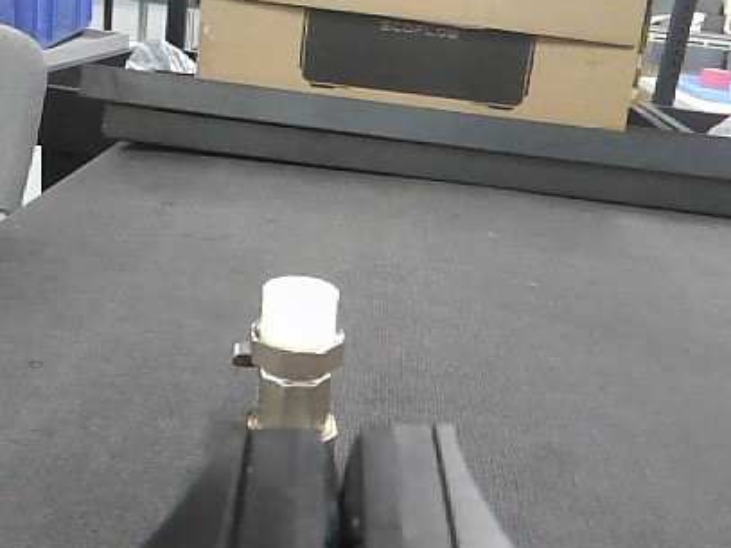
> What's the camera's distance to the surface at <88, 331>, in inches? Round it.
Roughly 19 inches.
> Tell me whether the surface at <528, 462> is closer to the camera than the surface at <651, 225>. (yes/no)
Yes.
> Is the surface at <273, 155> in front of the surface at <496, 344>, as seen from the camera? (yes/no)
No.
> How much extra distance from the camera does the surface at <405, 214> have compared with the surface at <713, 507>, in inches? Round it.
Roughly 15 inches.
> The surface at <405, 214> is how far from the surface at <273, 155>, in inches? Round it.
Roughly 8 inches.
